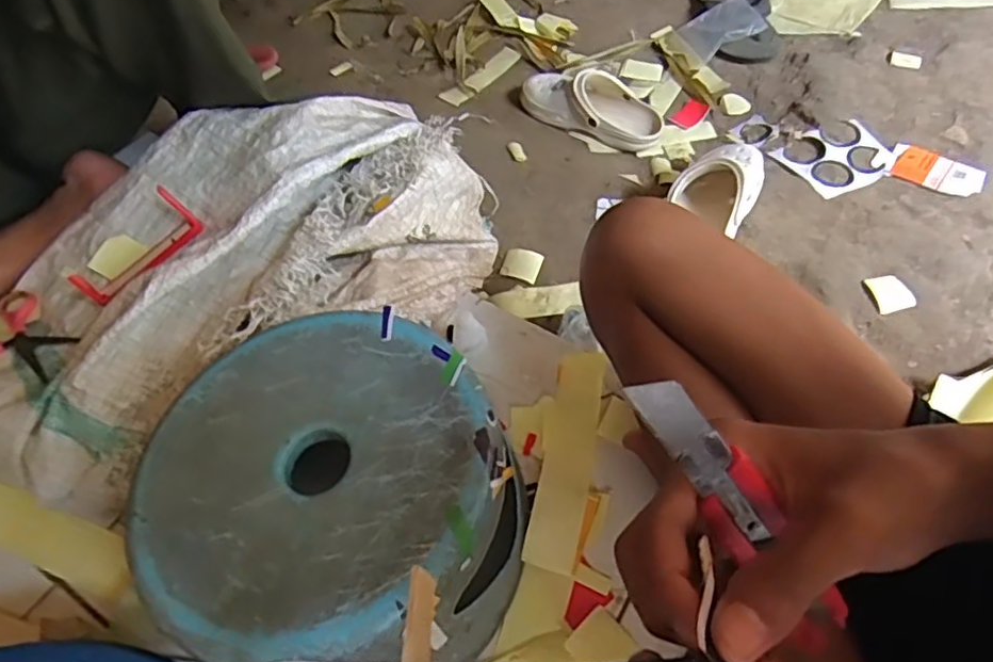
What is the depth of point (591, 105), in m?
1.030
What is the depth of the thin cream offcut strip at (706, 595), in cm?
22.5
